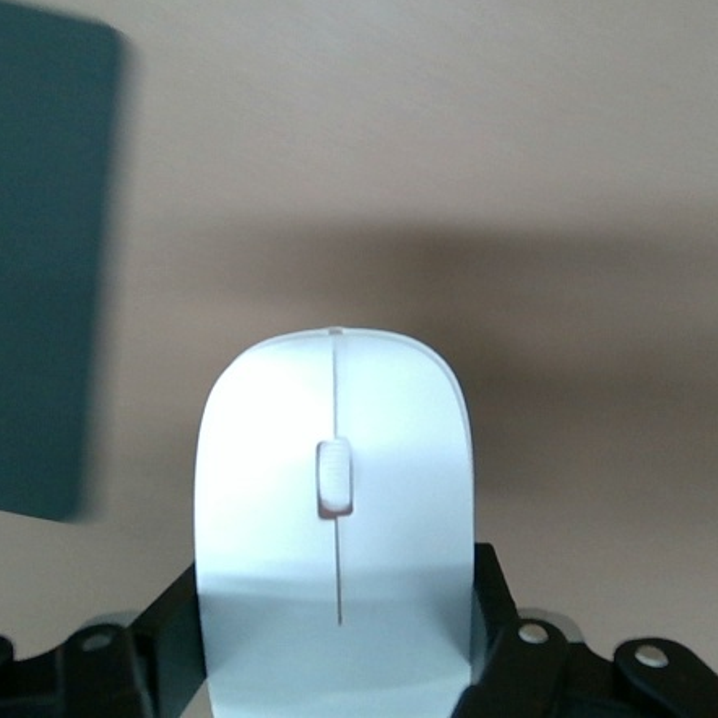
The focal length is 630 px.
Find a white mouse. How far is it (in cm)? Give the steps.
Position in the image: (335, 470)
Edges: (195, 523), (471, 523)
Apparent span = 471 - 195 = 276 px
Physical span ≈ 5.7 cm
Depth = focal length · physical span / apparent span = 630 · 5.7 / 276 = 13.0 cm
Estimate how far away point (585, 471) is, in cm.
27.1
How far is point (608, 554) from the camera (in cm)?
28.4
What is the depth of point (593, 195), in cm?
23.3
